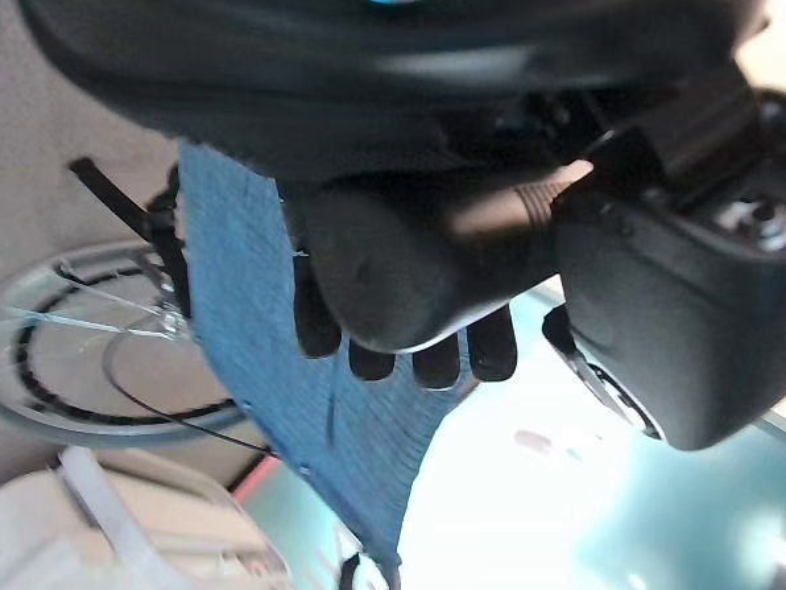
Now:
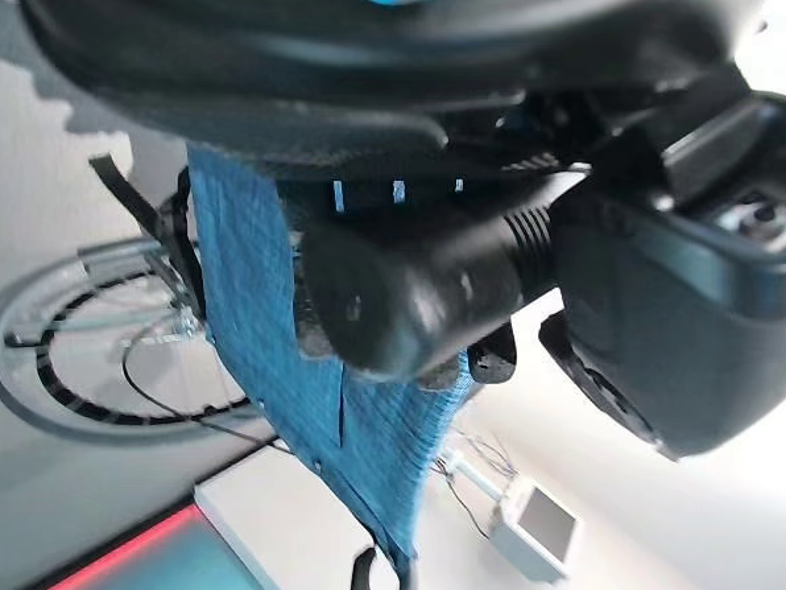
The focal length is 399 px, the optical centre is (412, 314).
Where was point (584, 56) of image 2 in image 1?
on the gripper
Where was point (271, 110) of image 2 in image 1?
on the gripper
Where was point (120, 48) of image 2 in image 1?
on the gripper
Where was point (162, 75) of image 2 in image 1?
on the gripper
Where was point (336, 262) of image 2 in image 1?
on the gripper
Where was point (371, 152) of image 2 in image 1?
on the gripper
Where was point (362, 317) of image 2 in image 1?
on the gripper
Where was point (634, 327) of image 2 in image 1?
on the gripper
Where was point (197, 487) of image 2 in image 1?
hidden
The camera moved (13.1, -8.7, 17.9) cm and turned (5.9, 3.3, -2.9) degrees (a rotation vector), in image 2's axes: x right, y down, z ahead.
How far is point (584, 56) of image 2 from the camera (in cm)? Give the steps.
Match in image 1: it moves with the camera, so can't triangulate
Estimated depth ≈ 5.0 cm
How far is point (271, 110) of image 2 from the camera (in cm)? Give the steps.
Match in image 1: it moves with the camera, so can't triangulate
Estimated depth ≈ 5.3 cm
